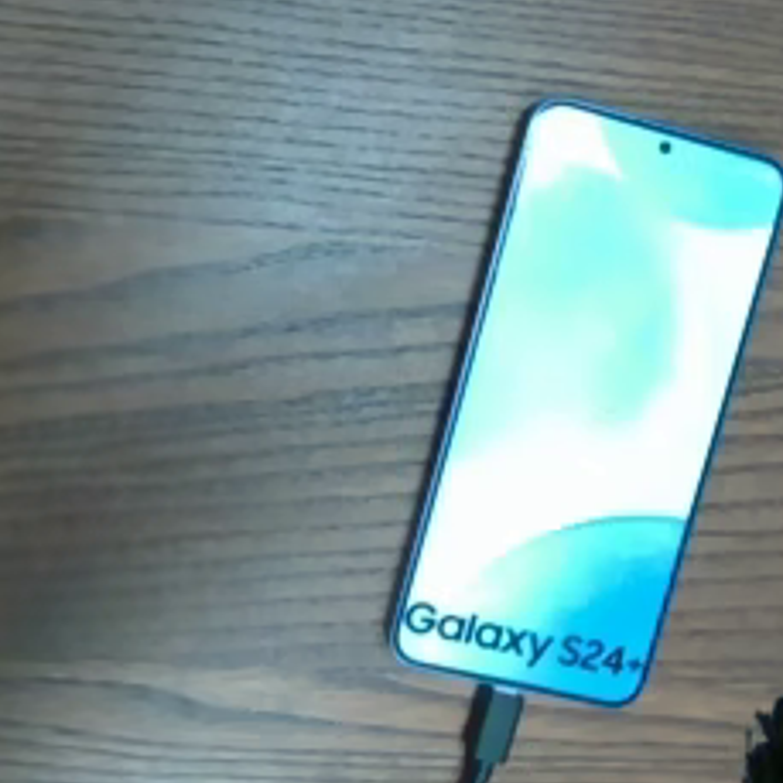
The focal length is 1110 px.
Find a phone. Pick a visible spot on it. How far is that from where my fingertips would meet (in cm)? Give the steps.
Where the fingertips would meet: at (225, 774), depth: about 9.5 cm
Phone: at (637, 220), depth: about 29.8 cm
Ahead = object depth - fingertip depth = 29.8 - 9.5 = 20.3 cm
Right of the fingertips: about 10.9 cm
Down from the fingertips: about -7.7 cm
Straight-line distance = sqrt(ahead^2 + right^2 + down^2) = sqrt(20.3^2 + 10.9^2 + (-7.7)^2) = 24.3 cm
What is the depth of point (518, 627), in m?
0.309
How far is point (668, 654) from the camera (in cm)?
32.3
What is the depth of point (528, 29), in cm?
29.8
